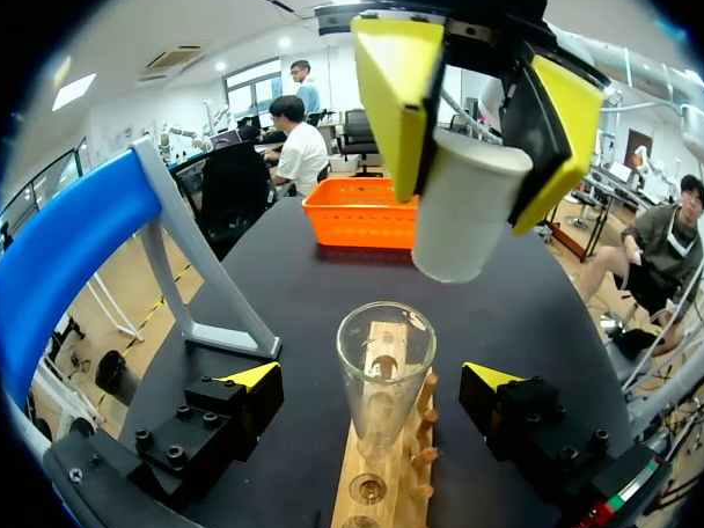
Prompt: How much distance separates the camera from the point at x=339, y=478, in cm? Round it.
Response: ~15 cm

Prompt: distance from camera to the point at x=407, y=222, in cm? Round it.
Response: ~39 cm

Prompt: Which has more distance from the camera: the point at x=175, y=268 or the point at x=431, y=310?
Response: The point at x=175, y=268

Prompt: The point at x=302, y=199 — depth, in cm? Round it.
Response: ~68 cm

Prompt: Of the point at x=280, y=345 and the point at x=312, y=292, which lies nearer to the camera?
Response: The point at x=280, y=345

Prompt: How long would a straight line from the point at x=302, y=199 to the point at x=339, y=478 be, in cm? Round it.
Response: ~66 cm

